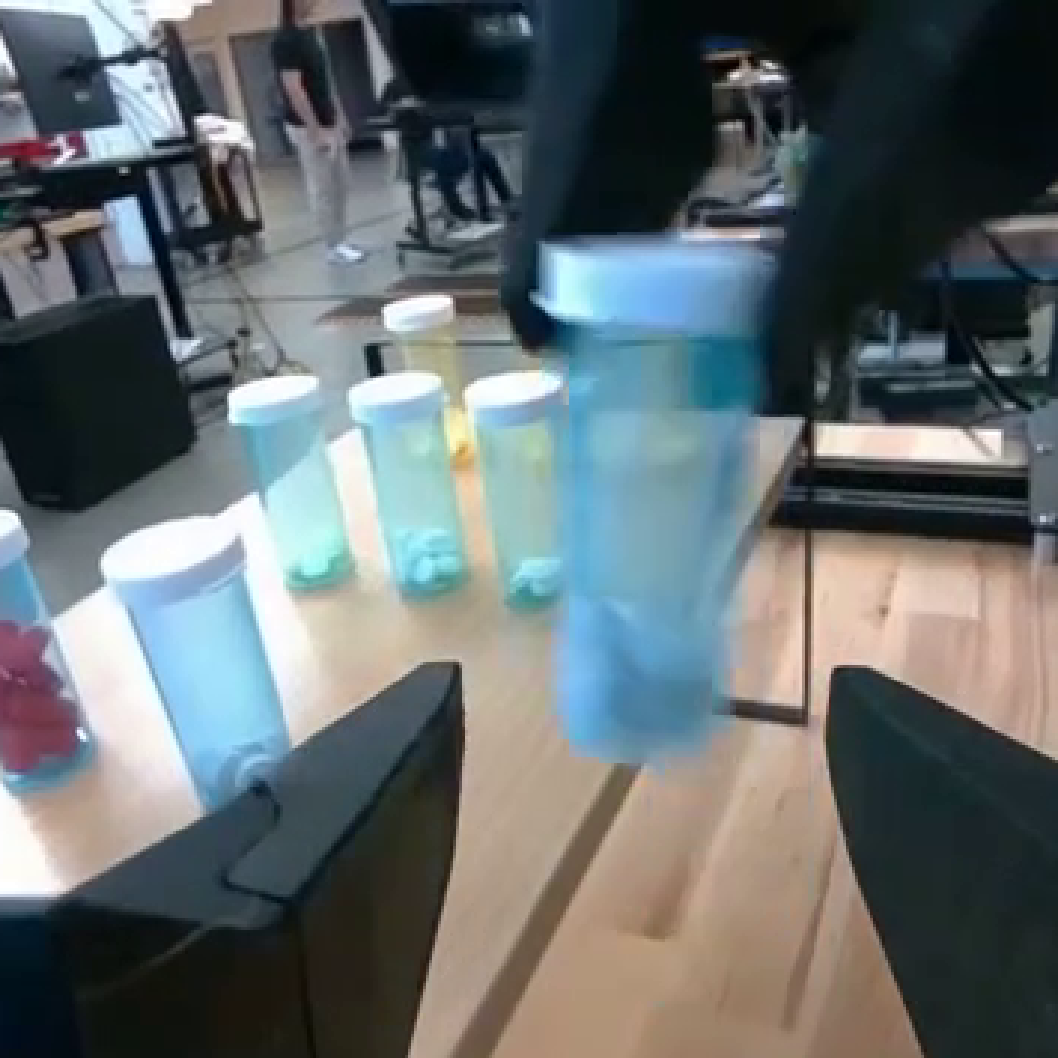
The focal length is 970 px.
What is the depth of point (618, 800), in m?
0.208
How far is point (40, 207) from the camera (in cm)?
349.4
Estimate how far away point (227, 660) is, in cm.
19.1
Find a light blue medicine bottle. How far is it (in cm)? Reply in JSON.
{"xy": [651, 299], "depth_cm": 8.7}
